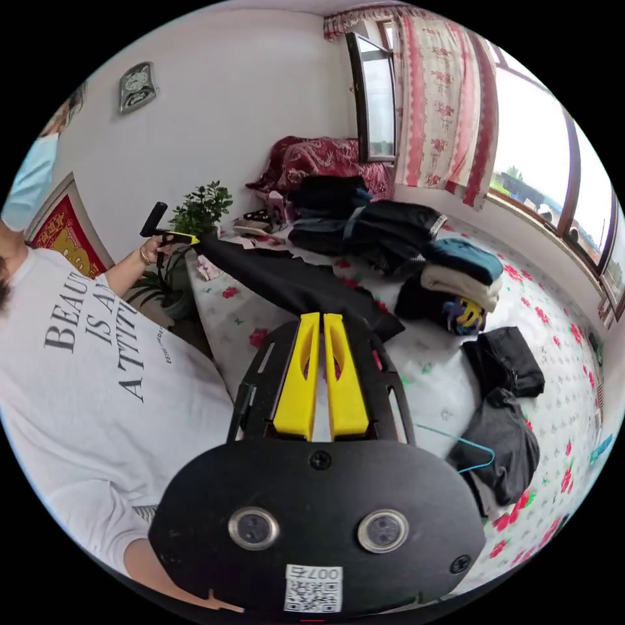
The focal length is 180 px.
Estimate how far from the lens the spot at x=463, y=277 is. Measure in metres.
It's about 0.424 m away.
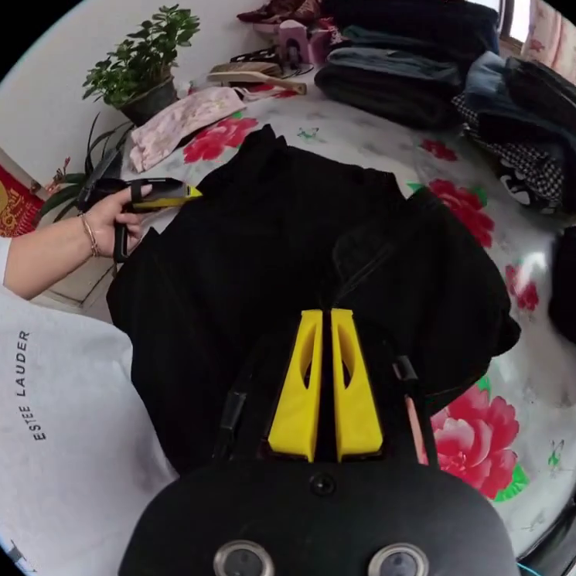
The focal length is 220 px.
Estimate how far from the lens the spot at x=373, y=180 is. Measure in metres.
It's about 0.287 m away.
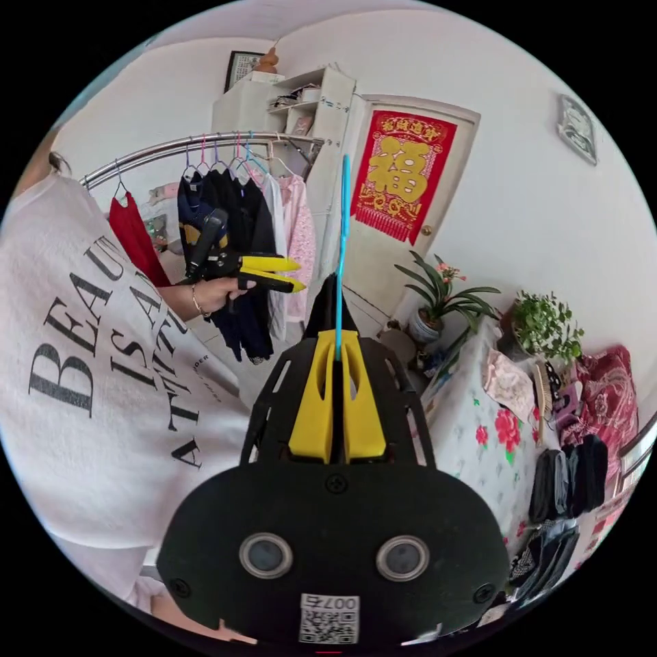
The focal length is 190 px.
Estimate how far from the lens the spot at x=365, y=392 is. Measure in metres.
It's about 0.077 m away.
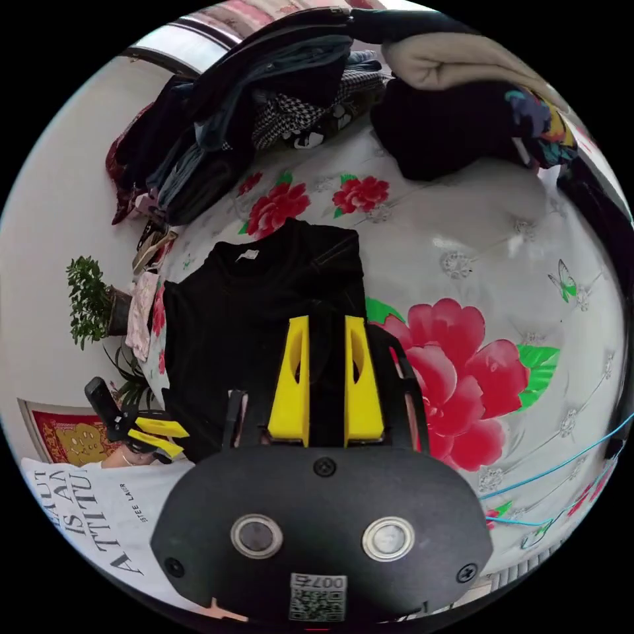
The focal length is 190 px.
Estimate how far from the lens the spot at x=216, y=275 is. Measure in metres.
It's about 0.305 m away.
